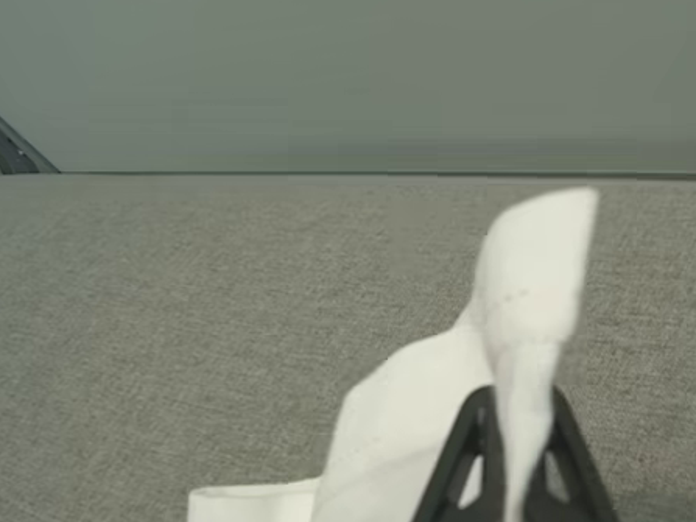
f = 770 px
* **the point at column 14, row 151 observed depth (mm):** 1056
* **distance from camera to the point at column 397, row 193 (mm):** 293
* **the point at column 114, row 480 observed depth (mm):** 245
* **nearer to lens (the point at column 544, row 117 / the point at column 128, row 278):** point at column 128, row 278
* **the point at column 172, row 321 depth estimate (mm):** 289
* **depth at the point at column 608, row 94 (mm):** 545
* **the point at column 544, row 117 to the point at column 14, row 151 dist (mm):** 724
